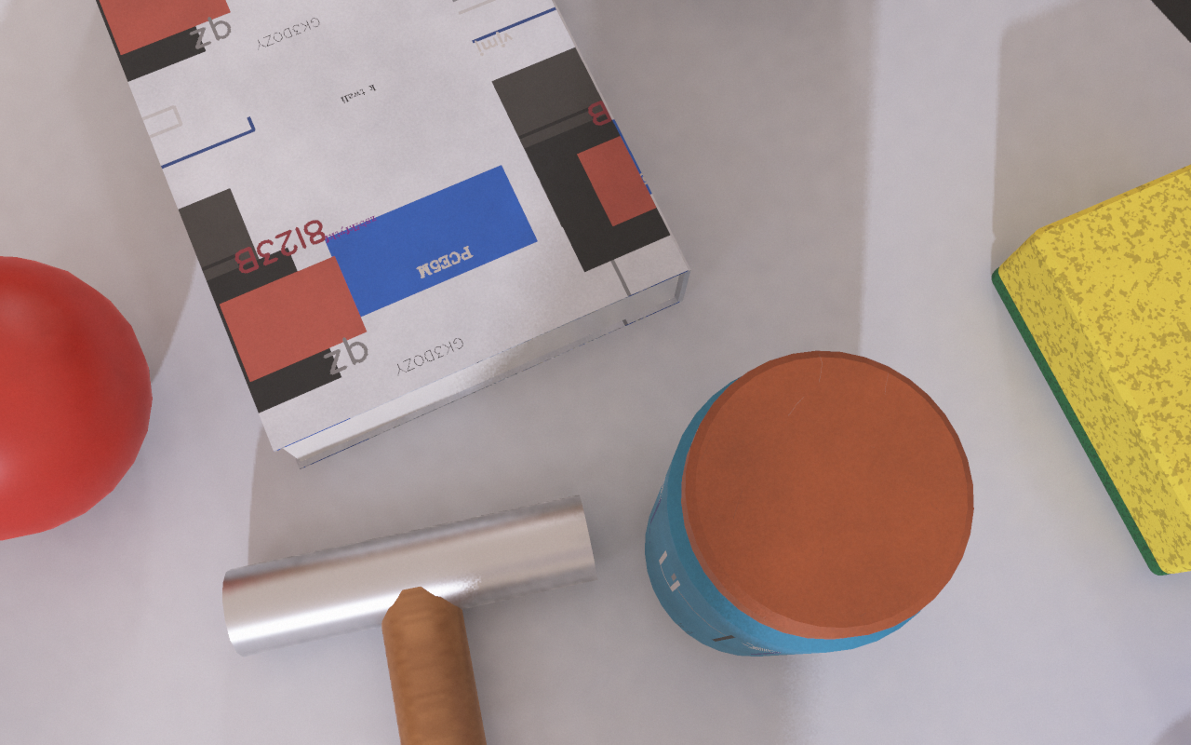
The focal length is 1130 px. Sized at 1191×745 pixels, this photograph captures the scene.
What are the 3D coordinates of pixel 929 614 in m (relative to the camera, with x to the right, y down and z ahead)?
(0.106, 0.077, 0.361)

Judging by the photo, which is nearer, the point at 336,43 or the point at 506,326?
the point at 506,326

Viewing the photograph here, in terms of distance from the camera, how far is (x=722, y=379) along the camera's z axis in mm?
380

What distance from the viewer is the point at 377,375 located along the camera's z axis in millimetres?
346

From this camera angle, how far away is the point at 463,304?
352mm

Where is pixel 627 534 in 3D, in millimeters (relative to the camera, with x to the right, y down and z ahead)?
(10, 52, 367)

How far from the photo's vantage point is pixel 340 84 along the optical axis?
37.1 centimetres

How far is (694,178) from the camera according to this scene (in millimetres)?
398

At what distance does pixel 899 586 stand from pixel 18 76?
35.4 cm

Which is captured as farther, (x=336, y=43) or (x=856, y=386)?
(x=336, y=43)

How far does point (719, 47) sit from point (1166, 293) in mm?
173

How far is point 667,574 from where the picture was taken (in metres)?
0.293

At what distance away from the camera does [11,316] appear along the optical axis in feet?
1.013

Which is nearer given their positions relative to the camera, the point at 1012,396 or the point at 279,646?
the point at 279,646

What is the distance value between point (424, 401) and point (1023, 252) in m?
0.198

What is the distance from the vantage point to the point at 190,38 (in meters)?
0.375

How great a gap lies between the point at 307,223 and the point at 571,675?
0.165 m
